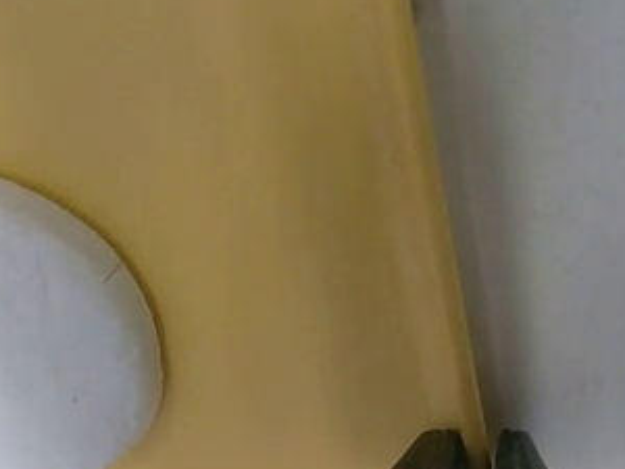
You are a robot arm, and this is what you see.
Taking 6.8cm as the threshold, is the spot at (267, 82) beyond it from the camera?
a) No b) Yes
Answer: b) Yes
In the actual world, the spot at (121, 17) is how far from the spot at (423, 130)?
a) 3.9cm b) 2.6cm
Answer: a) 3.9cm
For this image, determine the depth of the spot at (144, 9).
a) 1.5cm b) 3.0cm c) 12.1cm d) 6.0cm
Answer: c) 12.1cm
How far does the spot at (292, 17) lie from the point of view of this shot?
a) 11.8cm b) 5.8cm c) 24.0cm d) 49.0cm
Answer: a) 11.8cm
